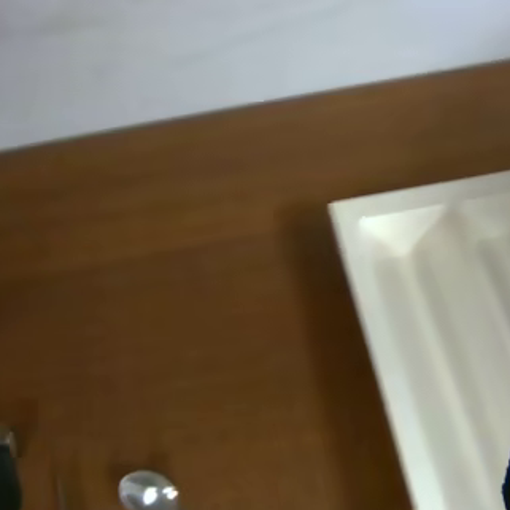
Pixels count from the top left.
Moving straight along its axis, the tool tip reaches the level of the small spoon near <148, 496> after 7.2 inches.
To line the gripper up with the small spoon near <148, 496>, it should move 3.2 inches left and 8.3 inches down.
